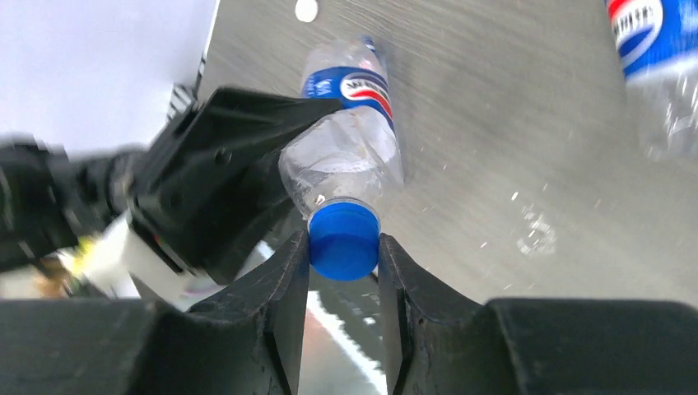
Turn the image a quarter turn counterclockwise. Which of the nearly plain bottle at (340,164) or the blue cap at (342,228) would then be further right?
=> The blue cap.
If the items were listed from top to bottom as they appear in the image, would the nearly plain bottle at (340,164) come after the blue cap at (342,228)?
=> No.
